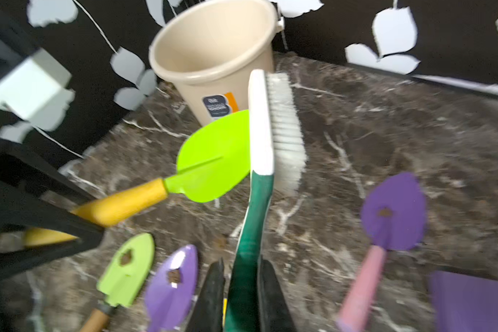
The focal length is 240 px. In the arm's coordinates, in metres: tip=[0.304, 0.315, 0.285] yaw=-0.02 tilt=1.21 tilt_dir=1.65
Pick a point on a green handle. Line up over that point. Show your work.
Green handle: at (242, 299)
Going straight down, the gripper lands at: (239, 271)
Gap right in the picture ≈ 0.004 m
Gap up in the picture ≈ -0.011 m
Picture right, in the arm's axes = (cos(yaw), sin(yaw)) = (cos(-0.02), sin(-0.02)) = (1.000, -0.020)
Picture up, in the arm's axes = (-sin(yaw), cos(yaw)) = (0.020, 1.000)
Move = gap right × picture right + gap up × picture up = 0.004 × (1.000, -0.020) + (-0.011) × (0.020, 1.000) = (0.004, -0.011) m
Target = tip + move = (0.304, 0.315) + (0.004, -0.011) = (0.308, 0.304) m
Length of the move = √(0.004² + (-0.011)²) = 0.012 m
Lined up already (within 0.02 m)? 0.012 < 0.02, so yes
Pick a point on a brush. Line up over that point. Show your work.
Brush: at (274, 117)
Going straight down, the gripper lands at: (239, 271)
Gap right in the picture ≈ 0.021 m
Gap up in the picture ≈ 0.073 m
Picture right, in the arm's axes = (cos(yaw), sin(yaw)) = (cos(-0.02), sin(-0.02)) = (1.000, -0.020)
Picture up, in the arm's axes = (-sin(yaw), cos(yaw)) = (0.020, 1.000)
Move = gap right × picture right + gap up × picture up = 0.021 × (1.000, -0.020) + 0.073 × (0.020, 1.000) = (0.022, 0.073) m
Target = tip + move = (0.304, 0.315) + (0.022, 0.073) = (0.326, 0.388) m
Length of the move = √(0.022² + 0.073²) = 0.076 m
Lined up already (within 0.02 m)? 0.076 ≥ 0.02, so no
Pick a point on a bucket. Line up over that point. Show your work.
Bucket: at (208, 49)
Going straight down, the gripper lands at: (239, 271)
Gap right in the picture ≈ -0.100 m
Gap up in the picture ≈ 0.410 m
Picture right, in the arm's axes = (cos(yaw), sin(yaw)) = (cos(-0.02), sin(-0.02)) = (1.000, -0.020)
Picture up, in the arm's axes = (-sin(yaw), cos(yaw)) = (0.020, 1.000)
Move = gap right × picture right + gap up × picture up = -0.100 × (1.000, -0.020) + 0.410 × (0.020, 1.000) = (-0.092, 0.412) m
Target = tip + move = (0.304, 0.315) + (-0.092, 0.412) = (0.212, 0.727) m
Length of the move = √((-0.092)² + 0.412²) = 0.422 m
Lined up already (within 0.02 m)? 0.422 ≥ 0.02, so no
